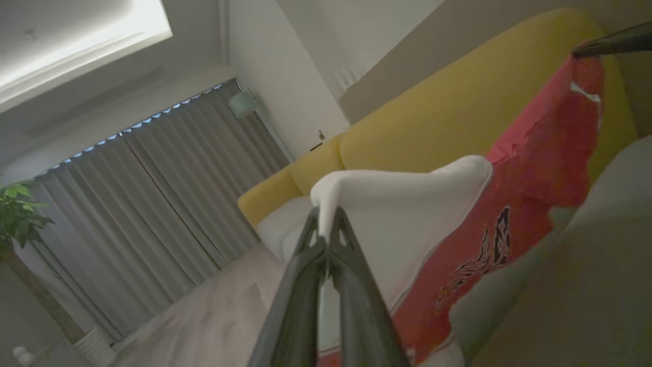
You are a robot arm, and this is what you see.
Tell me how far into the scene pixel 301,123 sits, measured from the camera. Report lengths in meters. Around 2.40 metres.
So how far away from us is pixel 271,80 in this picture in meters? Around 2.39 metres.
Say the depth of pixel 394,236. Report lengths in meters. Around 0.12 metres.
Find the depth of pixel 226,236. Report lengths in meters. Around 3.16 metres.
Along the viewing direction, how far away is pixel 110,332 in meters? Around 2.67 metres.
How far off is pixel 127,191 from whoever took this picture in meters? Around 2.80 metres.
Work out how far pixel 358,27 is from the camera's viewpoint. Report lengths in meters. Around 1.51 metres.
